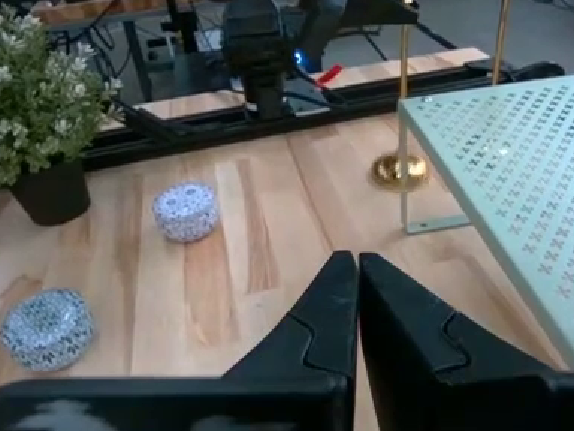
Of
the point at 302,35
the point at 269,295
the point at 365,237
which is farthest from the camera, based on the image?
the point at 365,237

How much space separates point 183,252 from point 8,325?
6.28 inches

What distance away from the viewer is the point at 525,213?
272mm

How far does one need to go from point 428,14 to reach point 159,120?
3612 mm

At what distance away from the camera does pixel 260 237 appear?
49.9cm

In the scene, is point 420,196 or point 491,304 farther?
point 420,196

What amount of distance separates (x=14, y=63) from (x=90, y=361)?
268 millimetres

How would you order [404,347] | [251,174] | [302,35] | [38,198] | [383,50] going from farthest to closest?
[383,50], [251,174], [38,198], [302,35], [404,347]

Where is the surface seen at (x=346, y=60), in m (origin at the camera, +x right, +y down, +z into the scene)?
(0.382, -0.997, 3.073)

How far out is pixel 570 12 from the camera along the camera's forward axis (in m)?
3.35

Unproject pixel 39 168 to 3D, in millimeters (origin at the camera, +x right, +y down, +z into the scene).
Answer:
(-226, -44, 457)

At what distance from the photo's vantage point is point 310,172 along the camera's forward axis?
583mm

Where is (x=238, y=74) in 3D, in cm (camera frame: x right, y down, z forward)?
(-6.2, -18.3, 62.8)

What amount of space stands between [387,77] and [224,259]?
1.482 feet

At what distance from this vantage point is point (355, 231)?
487mm

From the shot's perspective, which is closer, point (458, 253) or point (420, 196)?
point (458, 253)

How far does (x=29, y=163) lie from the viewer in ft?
1.50

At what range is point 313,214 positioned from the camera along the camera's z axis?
518 mm

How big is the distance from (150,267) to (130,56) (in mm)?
2462

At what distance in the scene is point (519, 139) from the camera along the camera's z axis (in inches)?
13.14

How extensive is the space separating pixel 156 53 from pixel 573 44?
2.57m

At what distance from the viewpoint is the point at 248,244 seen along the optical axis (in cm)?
49.3

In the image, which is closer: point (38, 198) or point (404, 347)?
point (404, 347)
